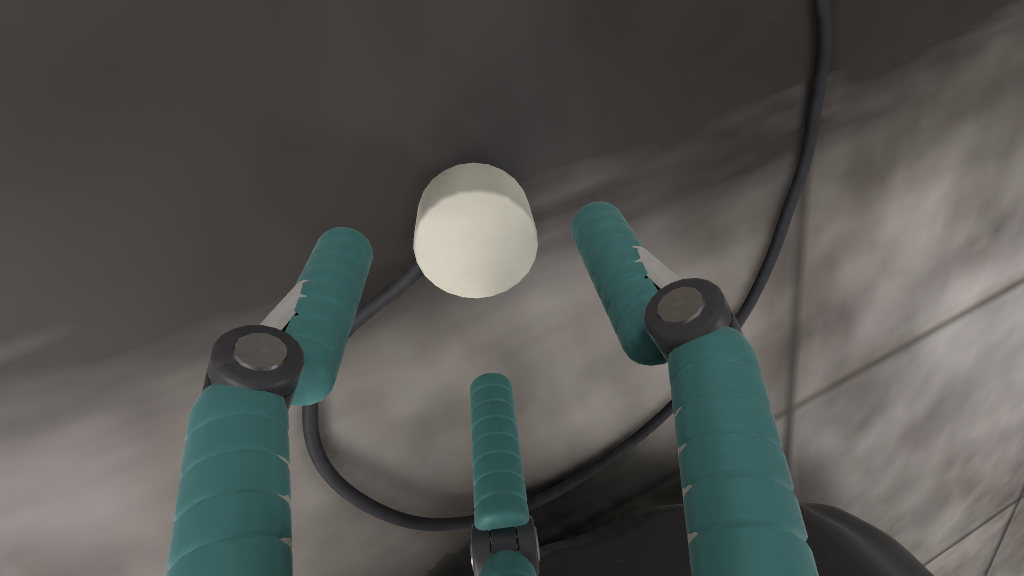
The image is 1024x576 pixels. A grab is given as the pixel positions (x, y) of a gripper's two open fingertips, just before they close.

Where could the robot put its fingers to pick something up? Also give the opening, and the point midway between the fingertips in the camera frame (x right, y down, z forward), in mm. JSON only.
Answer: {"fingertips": [[394, 282], [527, 152]], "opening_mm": 67, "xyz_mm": [-18, -25, 175]}

